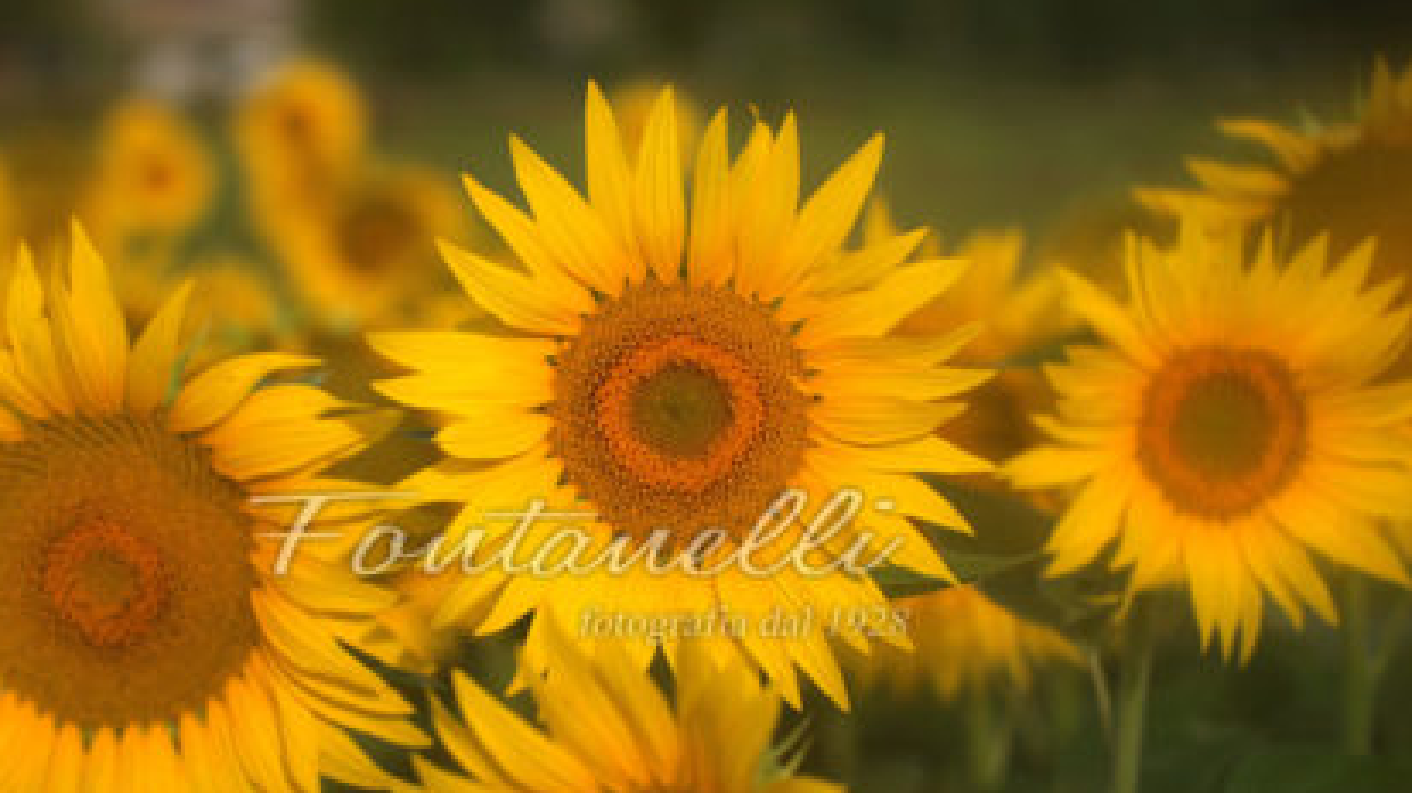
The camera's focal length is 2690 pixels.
Along the viewing direction, how far away is the sunflower at pixel 94,599?
A) 45 centimetres B) 90 centimetres C) 179 centimetres
=> B
